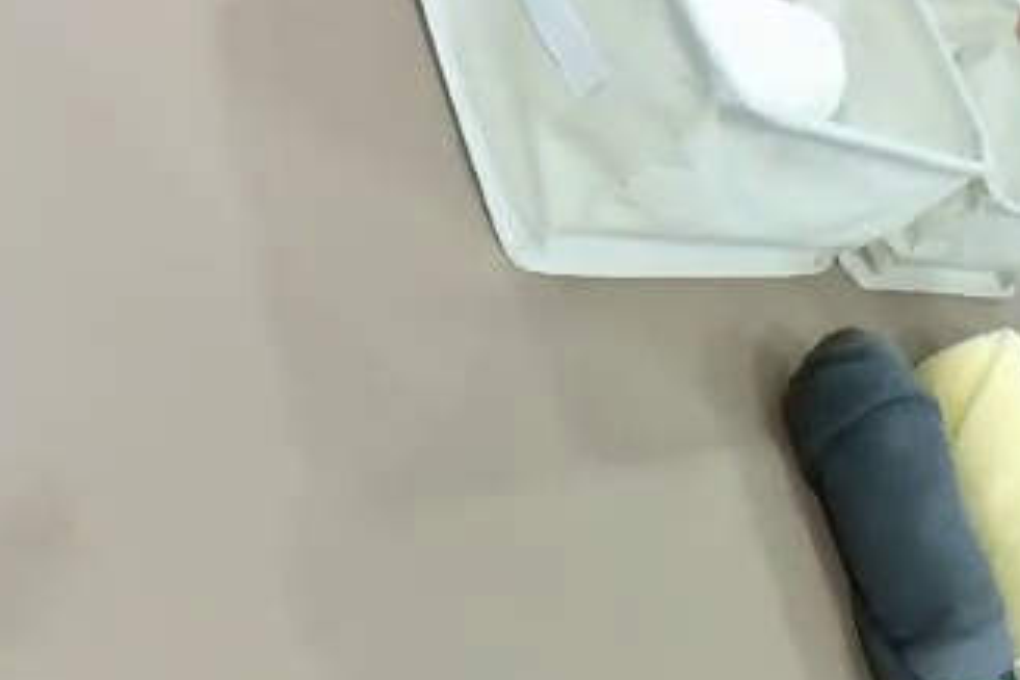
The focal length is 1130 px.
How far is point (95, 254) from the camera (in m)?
0.362
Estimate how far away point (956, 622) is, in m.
0.551
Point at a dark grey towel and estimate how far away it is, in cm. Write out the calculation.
Pixel: (868, 435)
Edge pixels: (836, 543), (960, 500)
Size in pixels = √((960 − 836)² + (543 − 500)²) = 131 px
Real size ≈ 7.0 cm
Depth = focal length × real size ÷ size in pixels = 1130 × 7.0 ÷ 131 = 60.4 cm
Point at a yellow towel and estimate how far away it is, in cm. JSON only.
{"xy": [1012, 466], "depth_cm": 69.2}
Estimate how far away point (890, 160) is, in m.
0.525
